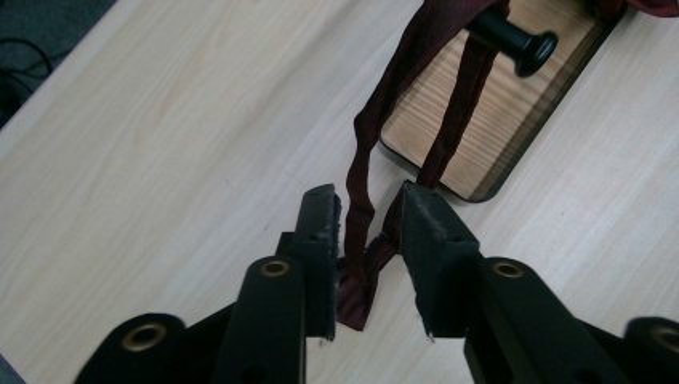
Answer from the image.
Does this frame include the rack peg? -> yes
